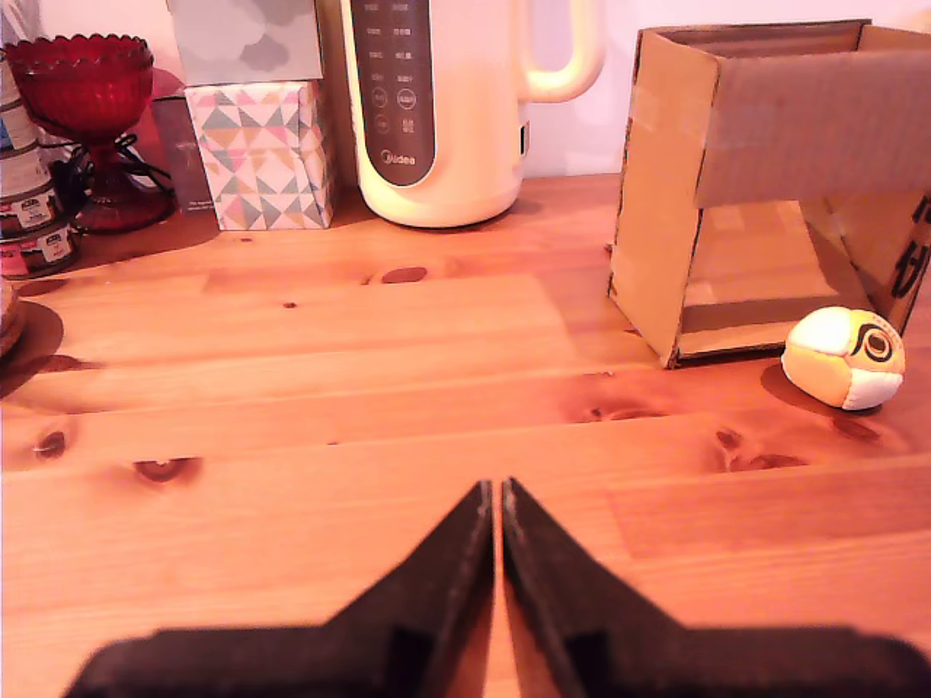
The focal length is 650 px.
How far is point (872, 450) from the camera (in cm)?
34.0
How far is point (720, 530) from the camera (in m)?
0.30
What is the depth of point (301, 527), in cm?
30.6
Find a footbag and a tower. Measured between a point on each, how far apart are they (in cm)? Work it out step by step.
Footbag: pixel (844, 355), depth: about 34.9 cm
Tower: pixel (771, 175), depth: about 34.6 cm
Offset across the image: about 10.3 cm
Depth offset = 34.9 - 34.6 = 0.3 cm
Total distance = sqrt(offset across the image^2 + depth offset^2) = sqrt(10.3^2 + 0.3^2) = 10.3 cm
